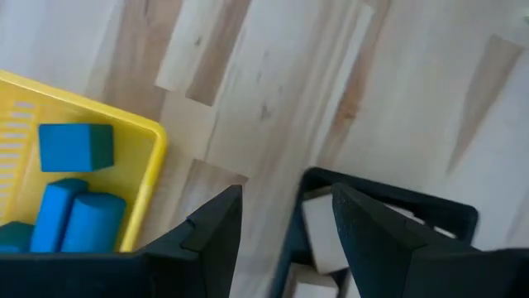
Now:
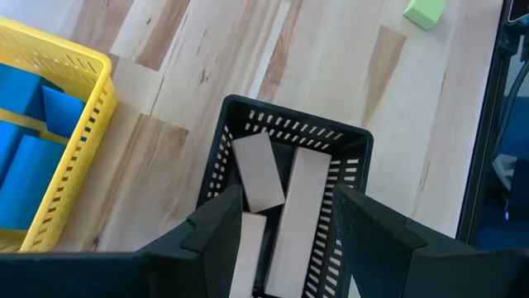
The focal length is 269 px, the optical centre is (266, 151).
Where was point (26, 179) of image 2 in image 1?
[83, 248]
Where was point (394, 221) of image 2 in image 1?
on the gripper
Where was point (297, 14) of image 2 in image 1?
[383, 24]
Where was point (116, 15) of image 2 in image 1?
[159, 35]
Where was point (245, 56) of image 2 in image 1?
[315, 84]
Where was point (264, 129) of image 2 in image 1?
hidden
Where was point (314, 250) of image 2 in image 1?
out of view
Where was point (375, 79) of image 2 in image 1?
[472, 109]
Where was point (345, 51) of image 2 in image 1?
[438, 73]
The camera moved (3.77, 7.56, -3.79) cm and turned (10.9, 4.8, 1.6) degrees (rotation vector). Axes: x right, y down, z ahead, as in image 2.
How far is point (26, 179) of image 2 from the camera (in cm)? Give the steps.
Match in image 1: (83, 248)
Lens distortion: small
Corrected for the turn = (83, 248) rotated by (-10.9, -4.8, -1.6) degrees = (31, 327)
Shift in y = 327 − 179 = 148 px
Pixels from centre = 327 − 151 = 176 px
Depth = (focal length × move down − pixels from centre × move ahead) / shift = (269 × 7.56 − 176 × (-3.79)) / 148 = (2033.64 − (-667.04)) / 148 = 2700.68 / 148 = 18.2 cm
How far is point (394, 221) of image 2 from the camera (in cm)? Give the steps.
Match in image 1: it moves with the camera, so can't triangulate
Depth by eye ≈ 7.2 cm
